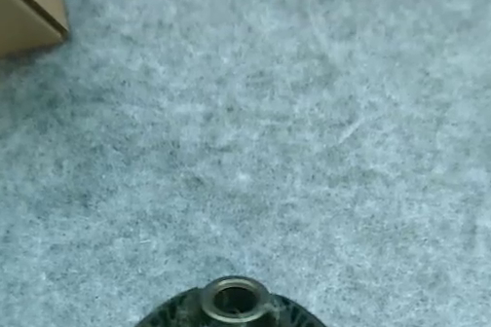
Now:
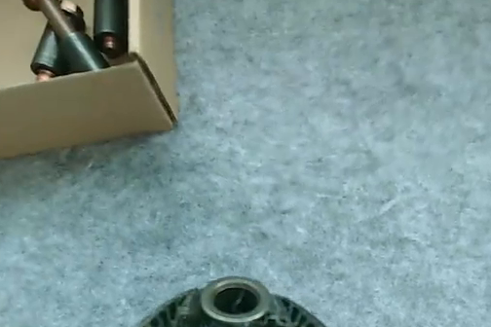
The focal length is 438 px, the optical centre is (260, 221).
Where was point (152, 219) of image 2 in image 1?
[58, 170]
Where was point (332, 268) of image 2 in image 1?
[285, 216]
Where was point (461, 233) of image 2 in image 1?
[437, 157]
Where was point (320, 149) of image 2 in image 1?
[260, 58]
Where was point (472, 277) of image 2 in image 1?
[448, 212]
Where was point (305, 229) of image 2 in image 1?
[249, 169]
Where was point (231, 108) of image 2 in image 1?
[138, 4]
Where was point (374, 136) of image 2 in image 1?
[330, 33]
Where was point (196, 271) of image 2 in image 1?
[123, 232]
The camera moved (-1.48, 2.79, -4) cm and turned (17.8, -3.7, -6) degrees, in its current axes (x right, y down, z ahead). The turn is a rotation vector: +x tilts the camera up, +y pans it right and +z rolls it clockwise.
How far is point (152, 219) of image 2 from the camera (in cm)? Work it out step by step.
In image 1: (58, 170)
Lens distortion: small
With the camera's turn undone = (58, 170) rotated by (-17.8, 3.7, 6) degrees = (90, 288)
Disparity in y = 288 - 219 = 69 px
Pixels from centre = 288 - 221 = 67 px
Depth = (focal length * move down - pixels from centre * move ahead) / disparity = (438 * 2.79 - 67 * (-4)) / 69 = (1222.02 - (-268)) / 69 = 1490.02 / 69 = 21.6 cm
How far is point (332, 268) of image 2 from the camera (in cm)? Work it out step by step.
In image 1: (285, 216)
Lens distortion: small
With the camera's turn undone = (285, 216) rotated by (-17.8, 3.7, 6) degrees = (309, 361)
Disparity in y = 361 - 268 = 93 px
Pixels from centre = 361 - 221 = 140 px
Depth = (focal length * move down - pixels from centre * move ahead) / disparity = (438 * 2.79 - 140 * (-4)) / 93 = (1222.02 - (-560)) / 93 = 1782.02 / 93 = 19.2 cm
